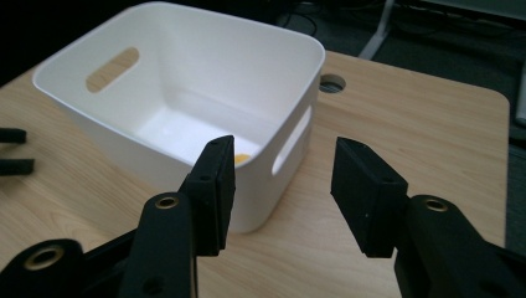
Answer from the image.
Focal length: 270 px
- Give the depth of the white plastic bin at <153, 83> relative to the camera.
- 39.9 centimeters.
